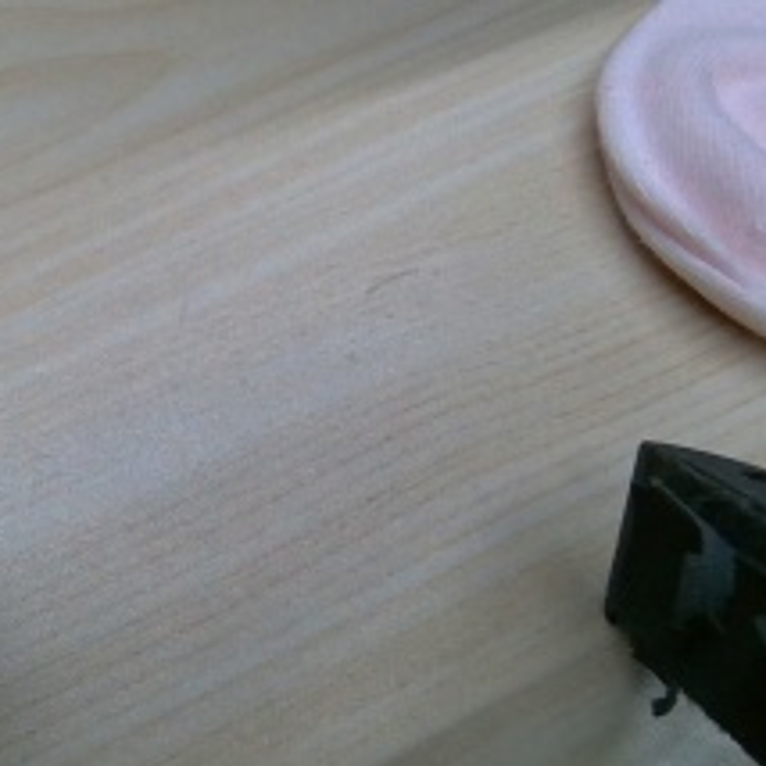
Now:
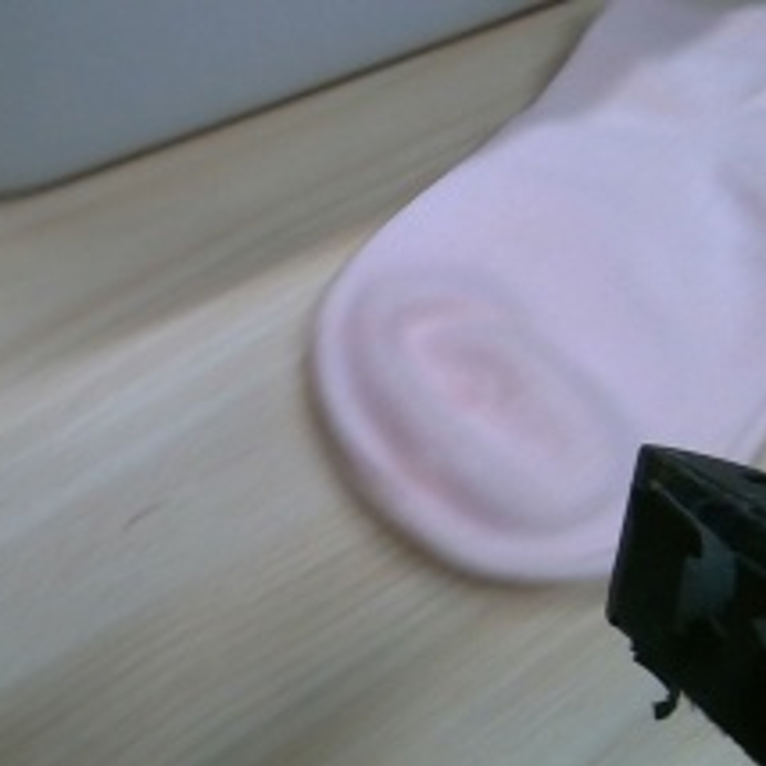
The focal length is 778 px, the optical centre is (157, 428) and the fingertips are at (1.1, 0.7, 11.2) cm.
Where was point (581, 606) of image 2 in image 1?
out of view
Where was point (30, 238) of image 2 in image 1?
out of view
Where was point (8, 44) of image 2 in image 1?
out of view
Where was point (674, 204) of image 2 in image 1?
out of view
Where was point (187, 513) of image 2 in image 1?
[447, 280]
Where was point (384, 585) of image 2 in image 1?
[702, 372]
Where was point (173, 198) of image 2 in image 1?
out of view
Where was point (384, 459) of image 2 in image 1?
[699, 230]
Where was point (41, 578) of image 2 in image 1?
[268, 338]
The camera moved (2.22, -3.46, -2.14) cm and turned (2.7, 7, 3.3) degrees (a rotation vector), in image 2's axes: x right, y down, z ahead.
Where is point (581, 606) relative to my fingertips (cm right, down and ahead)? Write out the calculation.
Match in image 1: out of view, so can't triangulate
Estimated depth: about 13.7 cm
Right of the camera = (x - centre x) * depth / focal length = (581 - 157) * 13.7 / 778 = 7.5 cm
Down from the camera = (y - centre y) * depth / focal length = (606 - 428) * 13.7 / 778 = 3.1 cm
Offset = (right, down, depth) - fingertips = (7.5, 3.1, 13.7) - (1.1, 0.7, 11.2) = (6.4, 2.4, 2.5) cm
Between the fingers? no
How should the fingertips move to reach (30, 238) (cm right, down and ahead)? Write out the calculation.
Match in image 1: out of view, so can't triangulate
Estimated depth: about 17.1 cm
Right of the camera = (x - centre x) * depth / focal length = (30 - 157) * 17.1 / 778 = -2.8 cm
Down from the camera = (y - centre y) * depth / focal length = (238 - 428) * 17.1 / 778 = -4.2 cm
Offset = (right, down, depth) - fingertips = (-2.8, -4.2, 17.1) - (1.1, 0.7, 11.2) = (-3.9, -4.9, 5.9) cm
Between the fingers? no
